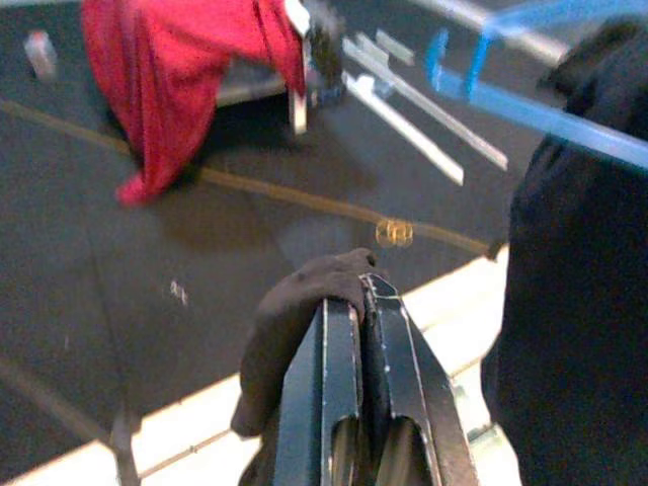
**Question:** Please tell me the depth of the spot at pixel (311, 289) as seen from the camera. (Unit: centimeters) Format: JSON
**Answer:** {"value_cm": 9.1}

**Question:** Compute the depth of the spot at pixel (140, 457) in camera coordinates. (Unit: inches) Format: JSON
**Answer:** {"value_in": 31.3}

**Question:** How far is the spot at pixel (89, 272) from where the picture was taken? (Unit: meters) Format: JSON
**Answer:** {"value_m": 1.022}

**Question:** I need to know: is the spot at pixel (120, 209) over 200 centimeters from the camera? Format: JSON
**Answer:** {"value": false}

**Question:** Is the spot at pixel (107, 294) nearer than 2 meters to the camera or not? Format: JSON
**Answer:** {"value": true}

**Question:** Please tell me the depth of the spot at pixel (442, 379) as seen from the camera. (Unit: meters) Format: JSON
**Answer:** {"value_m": 0.072}

